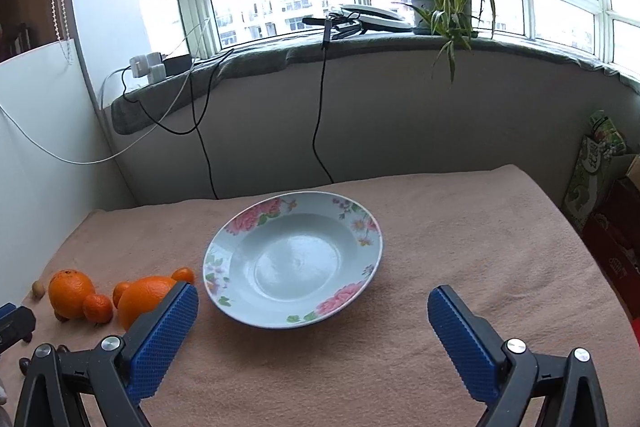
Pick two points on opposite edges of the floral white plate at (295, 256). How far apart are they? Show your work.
Physical size ≈ 17.6 cm
Edges: (205, 286), (381, 233)
Size in pixels = √((381 - 205)² + (286 - 233)²) = 184 px
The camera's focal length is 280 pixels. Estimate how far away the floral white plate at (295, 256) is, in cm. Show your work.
Distance = focal length × physical size / size in pixels = 280 × 17.6 / 184 = 26.8 cm
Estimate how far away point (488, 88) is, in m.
0.430
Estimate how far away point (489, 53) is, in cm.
39.0
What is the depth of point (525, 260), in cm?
22.8
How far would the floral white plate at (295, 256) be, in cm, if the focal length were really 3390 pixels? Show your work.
Distance = focal length × physical size / size in pixels = 3390 × 17.6 / 184 = 324.3 cm
